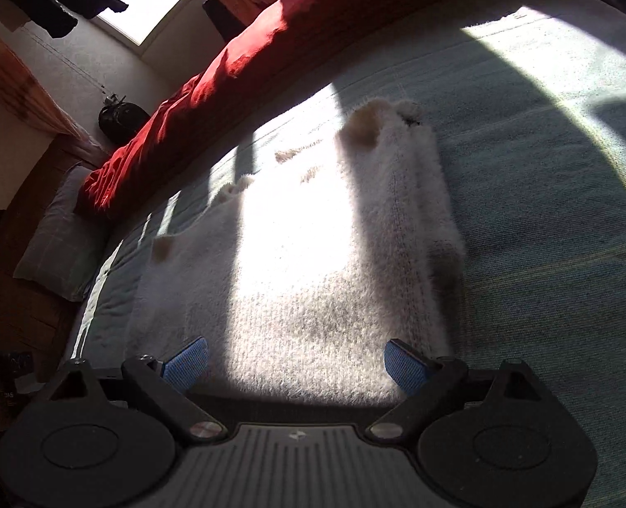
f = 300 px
Prompt: depth of the spot at (x=297, y=298)
I need it in m.
Response: 0.229m

Prompt: Where along the depth axis is the spot at (x=93, y=309), counting from the camera in m?
Response: 0.793m

Prompt: Say whether the spot at (x=470, y=506) sits closer to the lens than the spot at (x=503, y=193) does.
Response: yes

